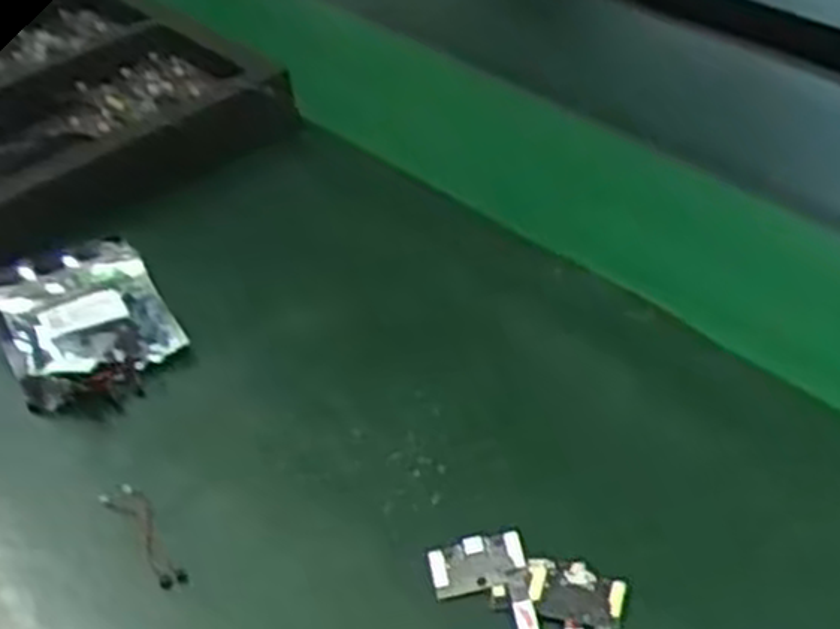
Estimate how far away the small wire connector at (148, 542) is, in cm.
47.8
